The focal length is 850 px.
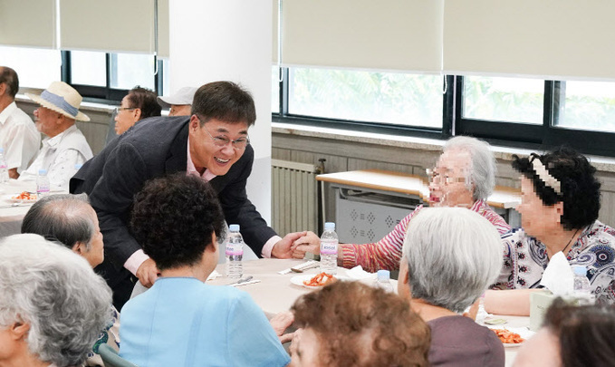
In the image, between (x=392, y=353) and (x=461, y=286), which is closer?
(x=392, y=353)

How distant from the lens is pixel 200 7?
15.9ft

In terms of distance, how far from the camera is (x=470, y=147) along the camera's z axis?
366 centimetres

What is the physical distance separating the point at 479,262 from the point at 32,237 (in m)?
1.17

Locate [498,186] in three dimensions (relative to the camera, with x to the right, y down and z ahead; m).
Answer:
(1.24, 0.02, 5.49)

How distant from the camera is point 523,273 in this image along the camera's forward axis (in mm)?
3322

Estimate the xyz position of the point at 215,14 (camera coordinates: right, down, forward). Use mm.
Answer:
(-525, -958, 4828)

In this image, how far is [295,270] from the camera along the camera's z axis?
362 cm

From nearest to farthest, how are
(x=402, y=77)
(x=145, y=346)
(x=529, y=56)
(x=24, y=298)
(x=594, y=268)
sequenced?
(x=24, y=298), (x=145, y=346), (x=594, y=268), (x=529, y=56), (x=402, y=77)

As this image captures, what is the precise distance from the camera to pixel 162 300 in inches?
93.3

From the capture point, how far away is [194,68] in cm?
490

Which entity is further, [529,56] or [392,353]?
[529,56]

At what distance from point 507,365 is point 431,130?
12.4 ft

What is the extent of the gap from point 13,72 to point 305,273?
14.0ft

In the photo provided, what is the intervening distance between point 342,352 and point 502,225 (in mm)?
2226

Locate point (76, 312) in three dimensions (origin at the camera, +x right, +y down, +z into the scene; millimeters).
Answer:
(-547, 305, 2012)

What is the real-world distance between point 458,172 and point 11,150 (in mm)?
4264

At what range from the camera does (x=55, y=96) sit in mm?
5973

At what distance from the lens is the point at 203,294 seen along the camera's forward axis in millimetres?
2340

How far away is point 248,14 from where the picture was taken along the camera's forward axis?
486cm

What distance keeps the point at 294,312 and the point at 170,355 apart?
2.78 ft

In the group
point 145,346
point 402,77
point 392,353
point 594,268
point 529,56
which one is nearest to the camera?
point 392,353

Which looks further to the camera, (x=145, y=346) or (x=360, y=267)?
(x=360, y=267)
